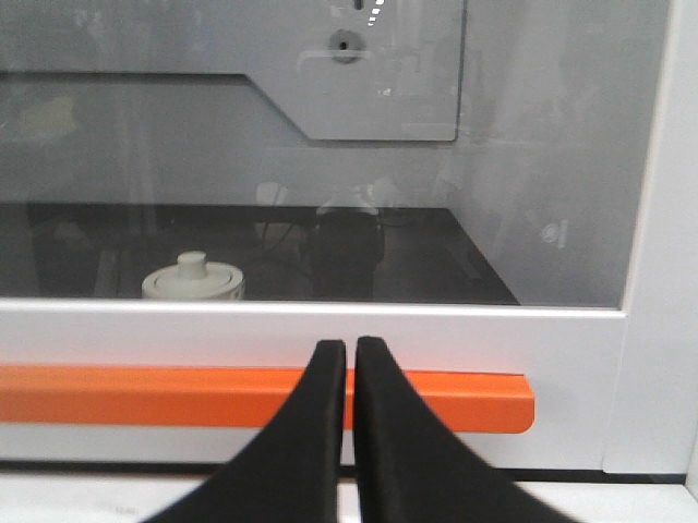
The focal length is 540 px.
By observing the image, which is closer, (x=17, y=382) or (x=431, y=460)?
(x=431, y=460)

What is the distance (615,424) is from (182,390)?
249mm

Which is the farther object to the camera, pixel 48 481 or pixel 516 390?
pixel 48 481

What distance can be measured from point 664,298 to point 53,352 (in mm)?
339

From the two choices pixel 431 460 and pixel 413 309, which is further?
pixel 413 309

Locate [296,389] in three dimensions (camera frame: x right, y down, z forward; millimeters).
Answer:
(-9, 26, 96)

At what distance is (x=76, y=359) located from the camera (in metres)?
0.309

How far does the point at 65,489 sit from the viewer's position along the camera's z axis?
1.042 ft

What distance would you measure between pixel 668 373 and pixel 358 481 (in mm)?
278

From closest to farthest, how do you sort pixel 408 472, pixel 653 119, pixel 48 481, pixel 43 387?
pixel 408 472, pixel 653 119, pixel 43 387, pixel 48 481

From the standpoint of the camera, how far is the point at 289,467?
0.069 m

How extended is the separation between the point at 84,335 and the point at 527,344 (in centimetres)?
24.8

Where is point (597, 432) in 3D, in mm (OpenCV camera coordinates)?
(148, 110, 320)

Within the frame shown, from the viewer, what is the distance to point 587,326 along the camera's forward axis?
11.81 inches

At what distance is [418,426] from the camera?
81 mm

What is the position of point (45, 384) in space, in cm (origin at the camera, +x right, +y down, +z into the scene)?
(-16.3, 7.5, 29.4)

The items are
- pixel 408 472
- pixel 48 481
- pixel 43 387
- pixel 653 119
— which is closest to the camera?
pixel 408 472

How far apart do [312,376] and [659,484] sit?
32.7 cm

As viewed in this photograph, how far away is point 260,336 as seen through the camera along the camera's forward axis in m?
0.304

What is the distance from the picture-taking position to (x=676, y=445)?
323 millimetres

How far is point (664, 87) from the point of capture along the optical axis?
0.265m

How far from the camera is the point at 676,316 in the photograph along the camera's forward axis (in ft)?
0.973

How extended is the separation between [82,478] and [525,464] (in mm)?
265
